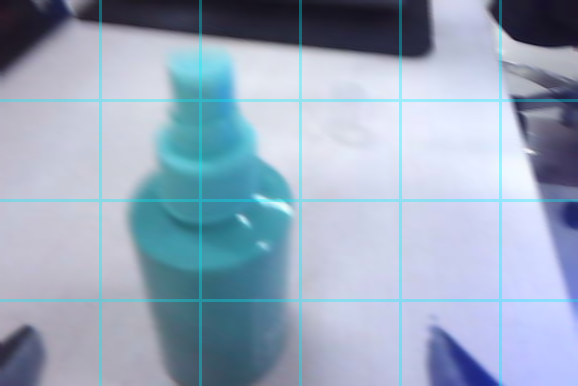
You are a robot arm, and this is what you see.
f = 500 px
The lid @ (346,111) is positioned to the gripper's right.
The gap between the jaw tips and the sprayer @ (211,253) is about 3.2 cm.
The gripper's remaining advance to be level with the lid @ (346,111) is 19.8 cm.
